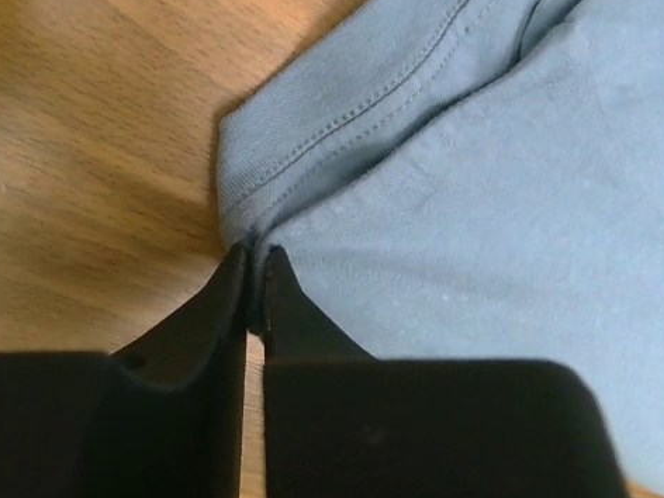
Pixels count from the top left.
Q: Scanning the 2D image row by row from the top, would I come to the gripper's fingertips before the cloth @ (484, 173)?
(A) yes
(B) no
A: (B)
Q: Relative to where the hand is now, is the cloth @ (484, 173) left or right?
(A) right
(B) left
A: (A)
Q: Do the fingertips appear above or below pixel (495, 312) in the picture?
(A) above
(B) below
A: (A)
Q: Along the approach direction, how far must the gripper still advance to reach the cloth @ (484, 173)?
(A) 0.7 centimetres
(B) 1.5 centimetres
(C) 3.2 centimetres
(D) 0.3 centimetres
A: (C)
